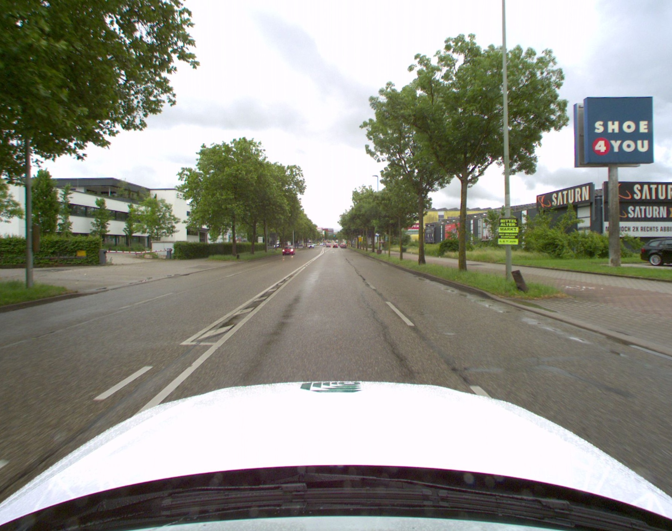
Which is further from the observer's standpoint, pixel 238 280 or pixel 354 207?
pixel 354 207

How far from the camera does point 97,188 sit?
55060 mm

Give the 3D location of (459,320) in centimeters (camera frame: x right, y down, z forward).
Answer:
(248, 108, 755)

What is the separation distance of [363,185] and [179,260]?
34.9 m

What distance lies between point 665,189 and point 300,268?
31.7 m

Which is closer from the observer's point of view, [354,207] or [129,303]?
[129,303]

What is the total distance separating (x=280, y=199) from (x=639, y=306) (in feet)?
114

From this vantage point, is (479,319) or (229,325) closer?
(229,325)

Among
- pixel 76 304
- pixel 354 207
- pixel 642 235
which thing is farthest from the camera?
pixel 354 207

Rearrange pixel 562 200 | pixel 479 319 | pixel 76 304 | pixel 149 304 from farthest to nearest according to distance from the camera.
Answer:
pixel 562 200 > pixel 76 304 > pixel 149 304 > pixel 479 319

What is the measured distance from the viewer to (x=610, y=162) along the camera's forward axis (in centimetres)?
1722

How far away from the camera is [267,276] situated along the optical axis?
1760 cm

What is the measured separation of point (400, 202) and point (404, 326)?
23.8 m

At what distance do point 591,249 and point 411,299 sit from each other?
913 inches

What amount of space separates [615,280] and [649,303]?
218 inches

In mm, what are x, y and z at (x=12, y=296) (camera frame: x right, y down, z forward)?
(-9418, 876, 10365)

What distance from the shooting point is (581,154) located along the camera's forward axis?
56.8 feet

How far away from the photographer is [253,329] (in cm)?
664

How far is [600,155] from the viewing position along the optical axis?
16.7 m

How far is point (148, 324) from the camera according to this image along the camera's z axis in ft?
23.8

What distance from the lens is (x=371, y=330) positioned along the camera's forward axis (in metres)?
6.71

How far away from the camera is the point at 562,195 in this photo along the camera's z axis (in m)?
35.1

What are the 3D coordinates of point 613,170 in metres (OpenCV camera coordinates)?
(12.84, -4.40, 17.10)
